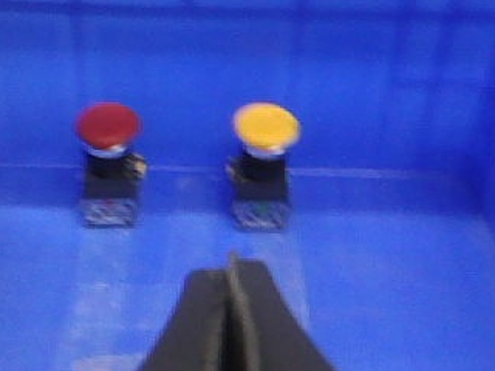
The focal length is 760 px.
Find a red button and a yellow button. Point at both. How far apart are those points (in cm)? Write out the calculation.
Red button: pixel (105, 124), depth: about 42.5 cm
Yellow button: pixel (268, 127), depth: about 42.4 cm
Gap across the image: about 9.1 cm
Depth gap = 42.5 - 42.4 = 0.1 cm
Total distance = sqrt(gap across the image^2 + depth gap^2) = sqrt(9.1^2 + 0.1^2) = 9.1 cm
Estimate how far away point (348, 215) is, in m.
0.462
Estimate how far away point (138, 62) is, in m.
0.452
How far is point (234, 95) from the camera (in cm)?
46.2
